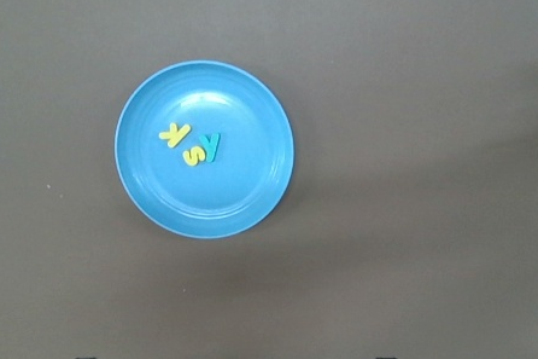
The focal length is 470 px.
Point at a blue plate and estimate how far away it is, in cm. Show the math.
Pixel: (228, 198)
Edges: (115, 149), (293, 149)
Size in pixels = 293 - 115 = 178 px
True size ≈ 19.7 cm
Depth = focal length * true size / size in pixels = 470 * 19.7 / 178 = 52.0 cm
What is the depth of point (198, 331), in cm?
59.0
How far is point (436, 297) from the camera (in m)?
0.584
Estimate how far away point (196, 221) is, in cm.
54.2
